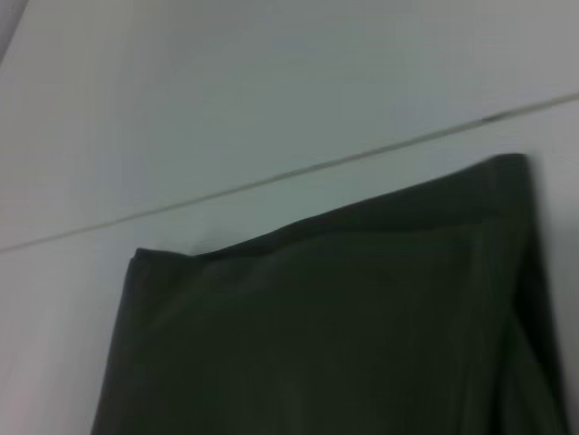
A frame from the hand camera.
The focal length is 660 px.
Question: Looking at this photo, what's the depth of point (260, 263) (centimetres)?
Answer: 38.1

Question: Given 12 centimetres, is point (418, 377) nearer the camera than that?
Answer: No

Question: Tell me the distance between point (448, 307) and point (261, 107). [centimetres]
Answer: 24.1

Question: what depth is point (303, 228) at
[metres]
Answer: 0.392

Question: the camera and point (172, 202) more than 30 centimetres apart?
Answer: Yes

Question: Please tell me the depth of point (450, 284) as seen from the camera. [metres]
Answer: 0.298

